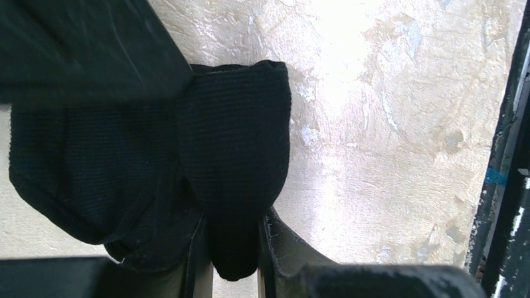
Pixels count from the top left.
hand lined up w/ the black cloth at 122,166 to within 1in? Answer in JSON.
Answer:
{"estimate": false}
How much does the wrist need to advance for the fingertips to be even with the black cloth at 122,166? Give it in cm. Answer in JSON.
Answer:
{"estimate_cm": 0.8}
